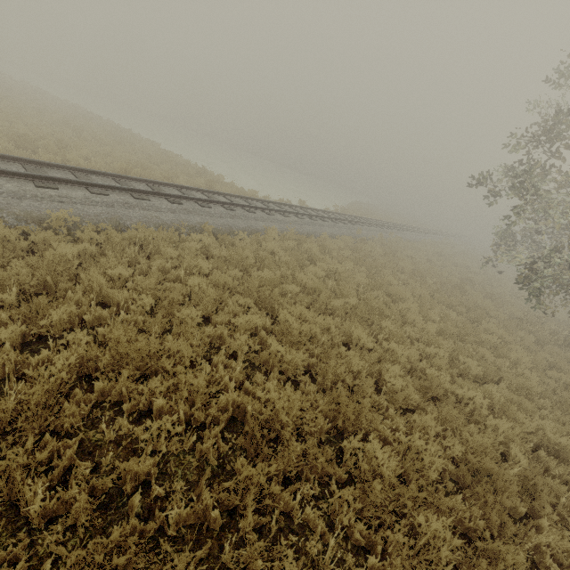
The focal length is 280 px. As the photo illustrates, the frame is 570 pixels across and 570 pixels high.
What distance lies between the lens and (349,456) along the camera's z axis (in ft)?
13.4

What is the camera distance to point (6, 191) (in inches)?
267

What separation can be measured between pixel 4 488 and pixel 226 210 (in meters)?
10.5

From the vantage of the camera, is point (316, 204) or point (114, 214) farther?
point (316, 204)

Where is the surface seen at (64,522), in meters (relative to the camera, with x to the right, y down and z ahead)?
(-1.96, 2.11, 2.54)

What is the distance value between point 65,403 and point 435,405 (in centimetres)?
660

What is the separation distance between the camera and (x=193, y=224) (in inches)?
377

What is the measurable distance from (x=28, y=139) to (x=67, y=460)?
14.1 m

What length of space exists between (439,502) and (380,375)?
2.64 meters

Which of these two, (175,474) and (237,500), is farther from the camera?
(175,474)

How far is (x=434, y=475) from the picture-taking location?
3938 millimetres

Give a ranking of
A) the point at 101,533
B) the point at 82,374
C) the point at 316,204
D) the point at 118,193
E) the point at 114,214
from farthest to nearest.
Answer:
the point at 316,204
the point at 118,193
the point at 114,214
the point at 82,374
the point at 101,533

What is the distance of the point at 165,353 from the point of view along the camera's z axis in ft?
14.8

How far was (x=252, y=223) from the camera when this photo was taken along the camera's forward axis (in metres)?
12.1

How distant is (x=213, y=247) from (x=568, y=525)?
9396mm

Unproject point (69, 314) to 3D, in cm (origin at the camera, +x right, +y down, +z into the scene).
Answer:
(-333, 46, 439)

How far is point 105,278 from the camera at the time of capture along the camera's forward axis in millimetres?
5480

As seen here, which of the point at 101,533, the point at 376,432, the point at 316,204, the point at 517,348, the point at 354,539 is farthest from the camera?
the point at 316,204

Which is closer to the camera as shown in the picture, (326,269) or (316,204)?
(326,269)
